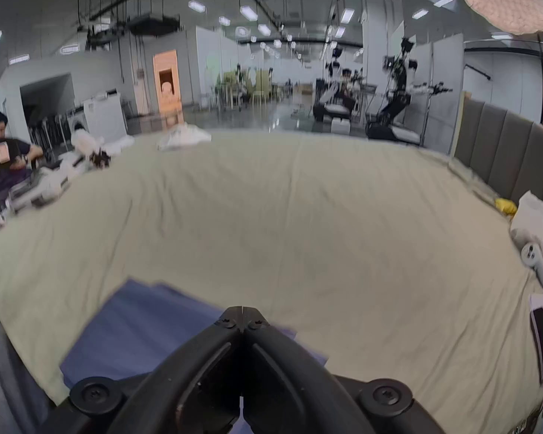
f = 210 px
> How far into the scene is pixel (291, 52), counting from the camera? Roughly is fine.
531 centimetres
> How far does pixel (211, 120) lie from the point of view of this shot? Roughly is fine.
415 centimetres
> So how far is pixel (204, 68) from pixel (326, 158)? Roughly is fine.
694 centimetres
